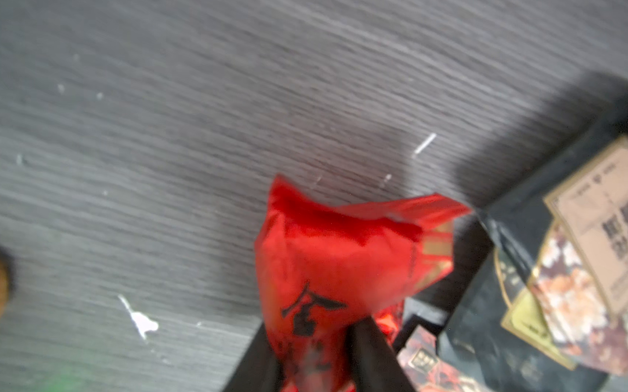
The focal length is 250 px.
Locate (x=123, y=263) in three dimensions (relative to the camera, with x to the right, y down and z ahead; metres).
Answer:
(-0.070, 0.023, 0.091)

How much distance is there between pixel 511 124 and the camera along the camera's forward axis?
84mm

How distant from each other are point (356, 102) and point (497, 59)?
0.153ft

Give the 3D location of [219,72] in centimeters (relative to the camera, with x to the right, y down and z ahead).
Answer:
(-2.9, -3.6, 7.4)

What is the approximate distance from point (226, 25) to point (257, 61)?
1.2 cm

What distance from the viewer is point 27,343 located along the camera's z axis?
3.84 inches

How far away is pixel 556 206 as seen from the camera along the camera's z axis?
7.5 centimetres

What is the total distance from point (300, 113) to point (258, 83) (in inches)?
0.61

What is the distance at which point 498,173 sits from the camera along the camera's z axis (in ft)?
0.293

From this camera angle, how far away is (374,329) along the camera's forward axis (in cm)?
6.9

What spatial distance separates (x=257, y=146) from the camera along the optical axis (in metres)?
0.081

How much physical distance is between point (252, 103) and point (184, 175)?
0.033 meters

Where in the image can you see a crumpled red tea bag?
(339, 254)

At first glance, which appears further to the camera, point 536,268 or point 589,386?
point 589,386

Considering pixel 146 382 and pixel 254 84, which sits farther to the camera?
pixel 146 382

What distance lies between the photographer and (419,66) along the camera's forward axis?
0.077m

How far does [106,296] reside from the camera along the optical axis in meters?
0.094
